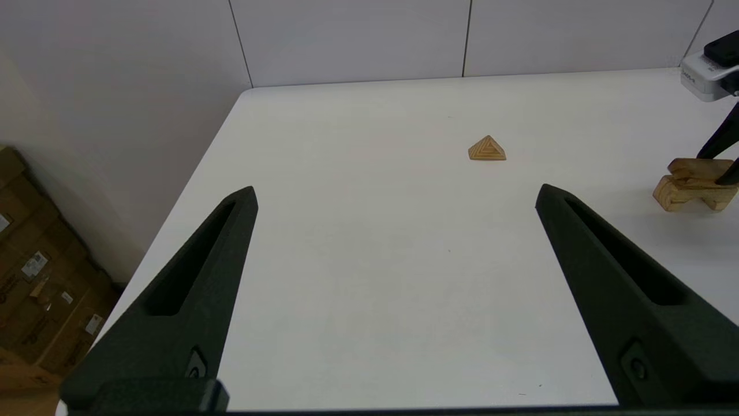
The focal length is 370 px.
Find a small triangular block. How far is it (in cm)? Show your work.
Position in the image: (486, 151)
Opposite edges: (470, 147), (501, 147)
Apparent size = 501 − 470 = 31 px
Actual size ≈ 4.0 cm
Depth = focal length × actual size ÷ apparent size = 370 × 4.0 ÷ 31 = 47.7 cm
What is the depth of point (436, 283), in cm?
34.9
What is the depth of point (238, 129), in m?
0.581
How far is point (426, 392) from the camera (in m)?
0.276
